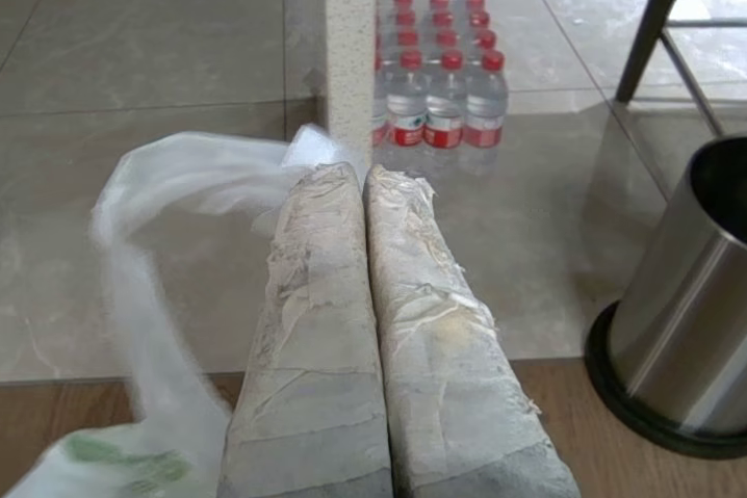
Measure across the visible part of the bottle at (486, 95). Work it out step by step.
Real size ≈ 15.0 cm
Endpoints: (482, 146), (491, 50)
Apparent size = √((491 − 482)² + (146 − 50)²) = 96 px
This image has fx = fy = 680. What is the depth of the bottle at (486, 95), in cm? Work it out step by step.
Depth = focal length × real size ÷ apparent size = 680 × 15.0 ÷ 96 = 106.2 cm
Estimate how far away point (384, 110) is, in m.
1.043
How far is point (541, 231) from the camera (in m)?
1.027
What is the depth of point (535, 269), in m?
0.971
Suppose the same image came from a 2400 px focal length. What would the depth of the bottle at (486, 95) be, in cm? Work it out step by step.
Depth = focal length × real size ÷ apparent size = 2400 × 15.0 ÷ 96 = 375.0 cm
